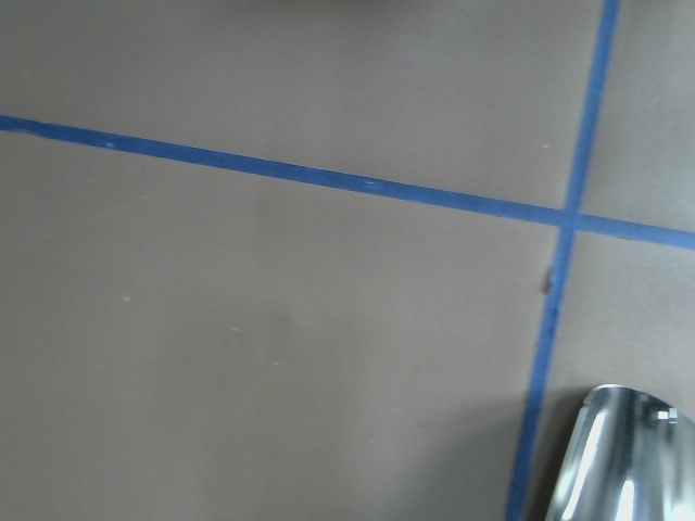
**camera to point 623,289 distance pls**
It's about 29.9cm away.

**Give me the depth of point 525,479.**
29.8cm from the camera.

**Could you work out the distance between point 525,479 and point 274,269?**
Best guess: 19.6cm.

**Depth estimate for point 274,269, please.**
That's 30.8cm.

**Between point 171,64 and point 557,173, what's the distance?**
Looks like 24.7cm.

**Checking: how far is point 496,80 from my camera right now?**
About 30.5cm from the camera.

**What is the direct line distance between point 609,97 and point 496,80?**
Around 6.8cm.

